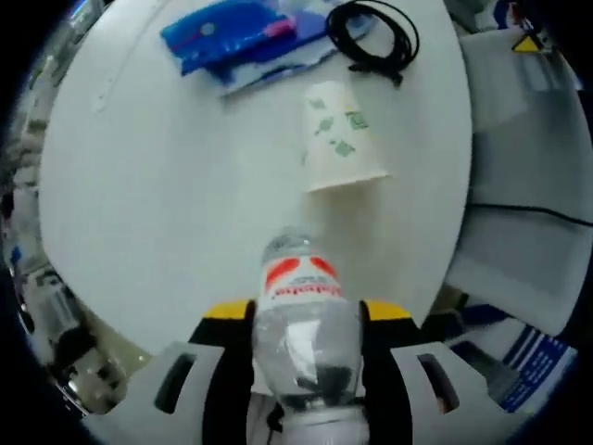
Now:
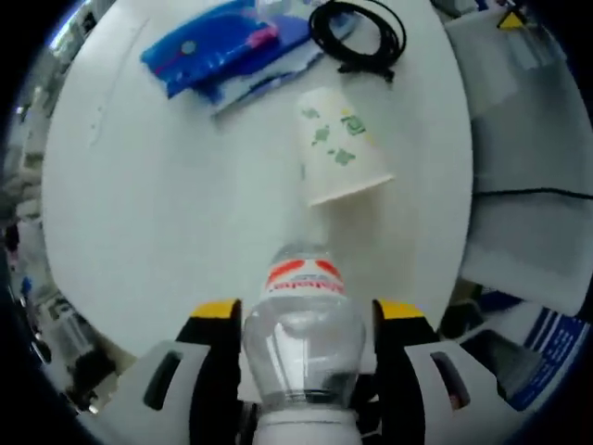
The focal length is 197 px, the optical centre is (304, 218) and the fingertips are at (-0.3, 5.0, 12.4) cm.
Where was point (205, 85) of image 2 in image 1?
[218, 67]
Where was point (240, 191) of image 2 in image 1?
[242, 172]
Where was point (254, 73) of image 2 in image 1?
[268, 61]
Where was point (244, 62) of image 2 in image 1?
[259, 50]
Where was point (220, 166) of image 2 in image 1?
[225, 146]
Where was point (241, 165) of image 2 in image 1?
[245, 147]
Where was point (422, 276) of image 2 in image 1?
[409, 277]
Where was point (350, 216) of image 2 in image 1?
[345, 208]
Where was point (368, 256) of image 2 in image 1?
[359, 249]
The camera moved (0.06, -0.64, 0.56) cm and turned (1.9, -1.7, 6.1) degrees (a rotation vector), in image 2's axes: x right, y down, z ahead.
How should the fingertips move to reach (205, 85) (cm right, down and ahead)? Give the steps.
In image 1: (218, 67)
Lens distortion: too large to triangulate
Depth by eye ≈ 14.3 cm
Right of the camera ≈ -9.8 cm
Down from the camera ≈ -13.1 cm
From the fingertips = (right, down, depth) - fingertips = (-9.8, -13.1, 14.3) - (-0.3, 5.0, 12.4) = (-9.5, -18.1, 1.9) cm
Between the fingers? no
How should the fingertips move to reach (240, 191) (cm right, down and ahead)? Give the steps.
In image 1: (242, 172)
Lens distortion: small
Without the rotation = (242, 172) rotated by (-1.9, 1.7, -6.1) degrees = (245, 186)
Disparity in x = 245 - 240 = 5 px, too small to triangulate
Depth by eye ≈ 18.2 cm
Right of the camera ≈ -6.2 cm
Down from the camera ≈ -2.6 cm
From the fingertips = (right, down, depth) - fingertips = (-6.2, -2.6, 18.2) - (-0.3, 5.0, 12.4) = (-5.9, -7.6, 5.8) cm
Between the fingers? no
